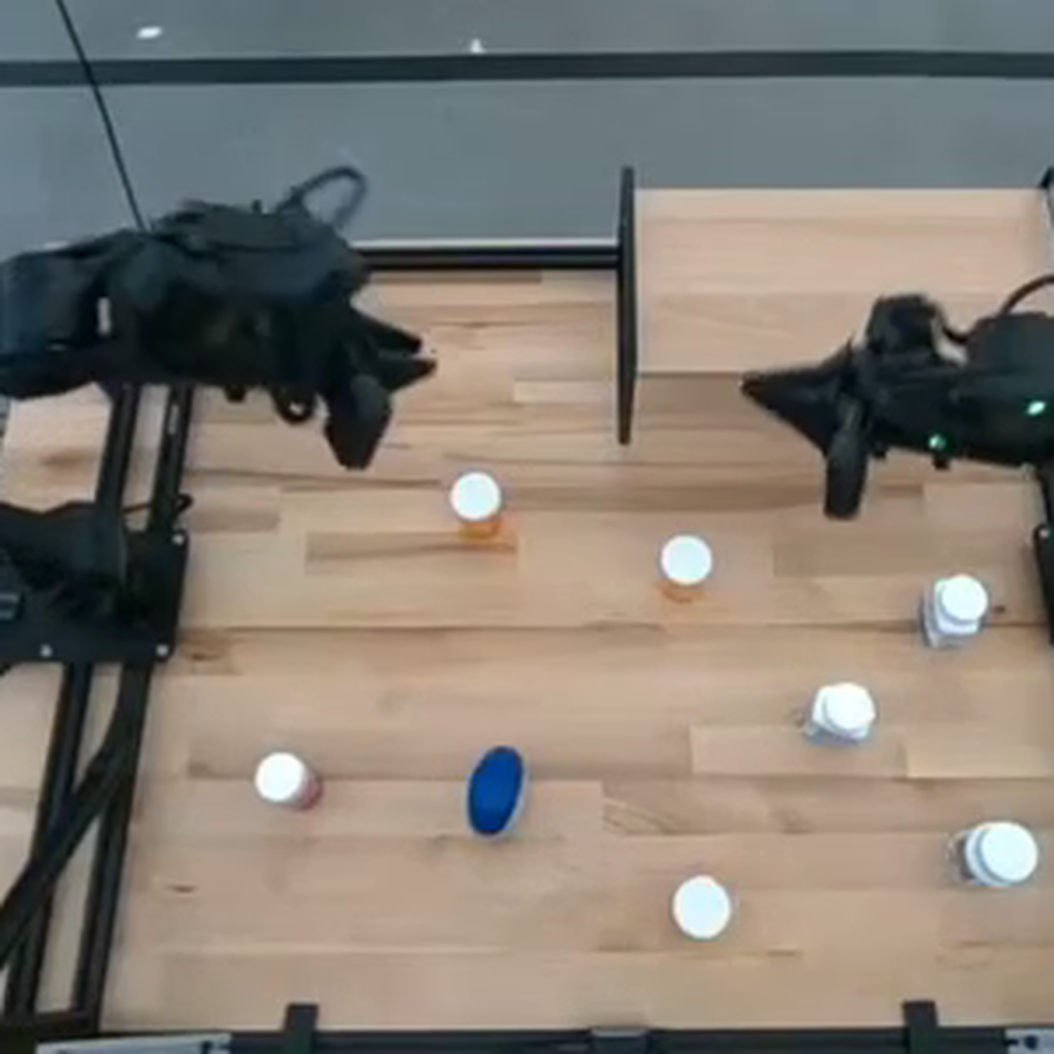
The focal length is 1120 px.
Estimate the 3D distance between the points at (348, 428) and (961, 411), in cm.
38.9
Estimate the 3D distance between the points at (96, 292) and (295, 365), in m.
0.123
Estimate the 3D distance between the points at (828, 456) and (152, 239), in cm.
40.9
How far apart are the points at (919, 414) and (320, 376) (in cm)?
38.9
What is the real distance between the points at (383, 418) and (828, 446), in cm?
27.5
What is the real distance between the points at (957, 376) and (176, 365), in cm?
49.2
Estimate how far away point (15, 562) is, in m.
0.864
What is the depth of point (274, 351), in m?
0.689
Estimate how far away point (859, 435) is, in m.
0.705
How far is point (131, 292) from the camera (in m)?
0.614
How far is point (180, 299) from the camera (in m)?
0.606
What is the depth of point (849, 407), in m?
0.755
